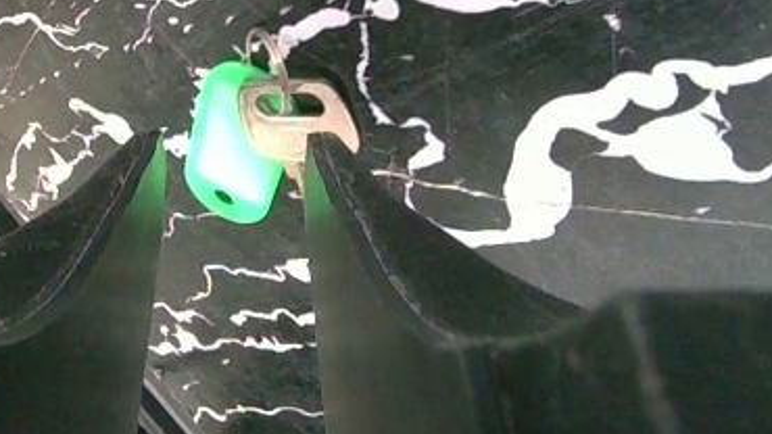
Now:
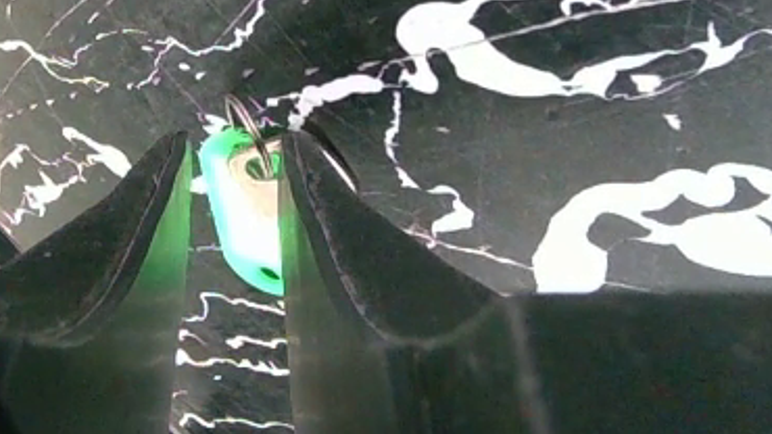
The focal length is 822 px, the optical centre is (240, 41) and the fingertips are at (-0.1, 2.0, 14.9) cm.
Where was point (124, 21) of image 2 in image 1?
out of view
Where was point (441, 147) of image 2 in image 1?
[408, 76]
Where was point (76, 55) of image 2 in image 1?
[77, 21]
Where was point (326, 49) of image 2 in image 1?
out of view
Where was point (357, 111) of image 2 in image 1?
[330, 48]
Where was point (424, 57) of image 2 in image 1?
out of view
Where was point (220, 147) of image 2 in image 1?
[229, 79]
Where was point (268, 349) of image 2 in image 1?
[269, 322]
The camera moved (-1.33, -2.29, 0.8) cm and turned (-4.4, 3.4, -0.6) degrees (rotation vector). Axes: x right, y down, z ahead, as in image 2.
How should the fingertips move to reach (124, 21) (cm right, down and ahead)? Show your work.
Match in image 1: out of view, so can't triangulate
Estimated depth ≈ 16.6 cm
Right of the camera = (x - centre x) * depth / focal length = (124 - 240) * 16.6 / 822 = -2.3 cm
Down from the camera = (y - centre y) * depth / focal length = (21 - 41) * 16.6 / 822 = -0.4 cm
Offset = (right, down, depth) - fingertips = (-2.3, -0.4, 16.6) - (-0.1, 2.0, 14.9) = (-2.2, -2.4, 1.7) cm
Would the fingertips close on that exact spot? no
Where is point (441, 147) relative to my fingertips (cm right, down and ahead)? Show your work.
Match in image 1: (408, 76)
Lens distortion: small
Without the rotation = (408, 76) rotated by (4.4, -3.4, 0.6) degrees = (358, 14)
Shift in y = 14 - 147 = -133 px
Pixels from centre = 14 - 41 = -27 px
Depth = (focal length * move down - pixels from centre * move ahead) / shift = (822 * (-2.29) - (-27) * 0.8) / (-133) = (-1882.38 - (-21.6)) / (-133) = -1860.78 / (-133) = 14.0 cm
Right of the camera = (x - centre x) * depth / focal length = (441 - 240) * 14.0 / 822 = 3.4 cm
Down from the camera = (y - centre y) * depth / focal length = (147 - 41) * 14.0 / 822 = 1.8 cm
Offset = (right, down, depth) - fingertips = (3.4, 1.8, 14.0) - (-0.1, 2.0, 14.9) = (3.5, -0.2, -0.9) cm
Would the fingertips close on that exact spot? maybe
